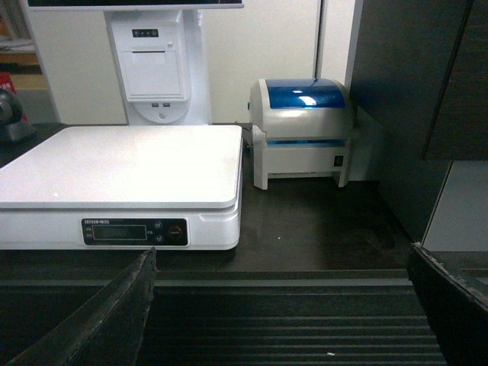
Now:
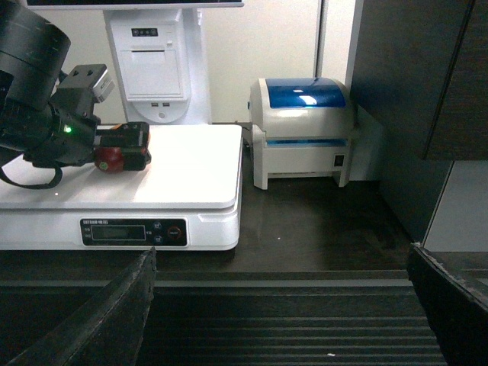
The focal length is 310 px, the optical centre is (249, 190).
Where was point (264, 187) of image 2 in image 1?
[265, 187]
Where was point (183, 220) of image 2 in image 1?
[184, 220]
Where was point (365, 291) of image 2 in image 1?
[365, 291]
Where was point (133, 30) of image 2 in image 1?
[133, 31]
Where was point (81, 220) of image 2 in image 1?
[83, 220]
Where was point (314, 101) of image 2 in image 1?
[314, 102]
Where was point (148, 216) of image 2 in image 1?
[149, 216]
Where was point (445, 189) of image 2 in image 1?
[444, 189]
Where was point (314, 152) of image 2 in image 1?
[314, 152]
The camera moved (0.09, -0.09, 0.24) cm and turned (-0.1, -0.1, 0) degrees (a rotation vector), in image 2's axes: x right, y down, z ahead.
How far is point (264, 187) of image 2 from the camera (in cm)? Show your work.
Match in image 1: (265, 187)
Lens distortion: small
Corrected for the turn = (265, 187) rotated by (0.1, 0.1, 0) degrees = (266, 186)
Shift in x = 266 - 264 = 2 px, too small to triangulate
Depth by eye ≈ 56.2 cm
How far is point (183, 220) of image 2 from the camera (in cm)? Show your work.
Match in image 1: (184, 220)
Lens distortion: small
Corrected for the turn = (184, 220) rotated by (0.1, 0.1, 0) degrees = (185, 219)
Shift in x = 185 - 183 = 2 px, too small to triangulate
Depth by eye ≈ 37.2 cm
